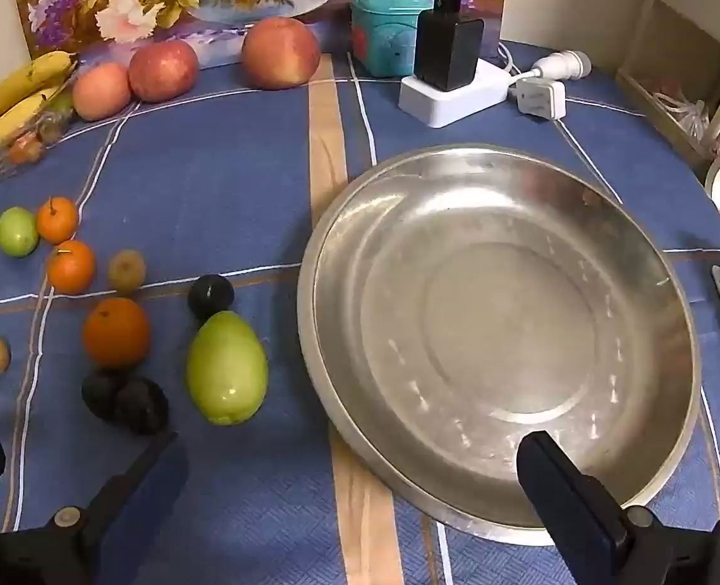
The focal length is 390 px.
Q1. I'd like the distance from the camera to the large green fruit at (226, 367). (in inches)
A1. 6.2

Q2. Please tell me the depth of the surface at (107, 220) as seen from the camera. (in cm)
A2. 24.7

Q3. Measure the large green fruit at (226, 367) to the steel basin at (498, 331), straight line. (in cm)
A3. 14.4

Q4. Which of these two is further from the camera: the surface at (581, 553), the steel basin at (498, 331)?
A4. steel basin at (498, 331)

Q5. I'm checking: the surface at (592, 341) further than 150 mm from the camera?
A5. yes

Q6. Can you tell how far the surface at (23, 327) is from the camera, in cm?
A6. 19.7

